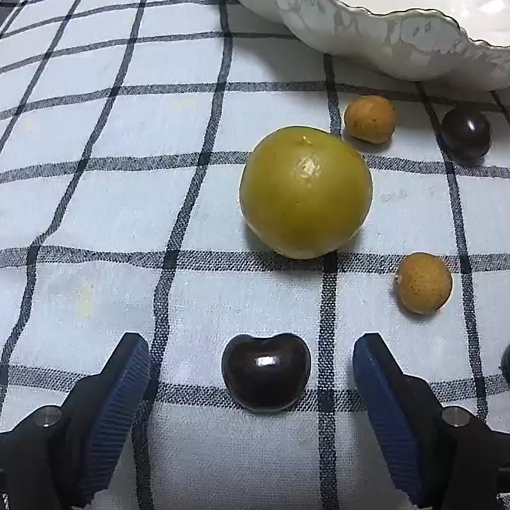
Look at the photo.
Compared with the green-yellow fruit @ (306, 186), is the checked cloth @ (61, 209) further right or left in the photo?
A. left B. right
A
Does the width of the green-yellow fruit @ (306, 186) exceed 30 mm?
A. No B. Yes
B
